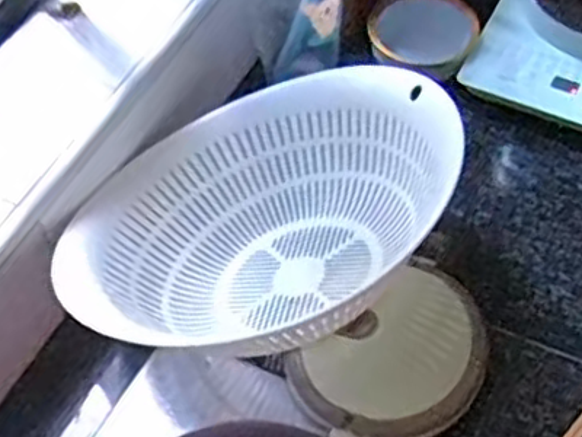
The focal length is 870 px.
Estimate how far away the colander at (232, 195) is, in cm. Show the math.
Edge pixels: (66, 313), (461, 116)
True size: about 32.2 cm
Size in pixels = sqrt((461 - 66)^2 + (313 - 116)^2) = 441 px
Depth = focal length * true size / size in pixels = 870 * 32.2 / 441 = 63.5 cm
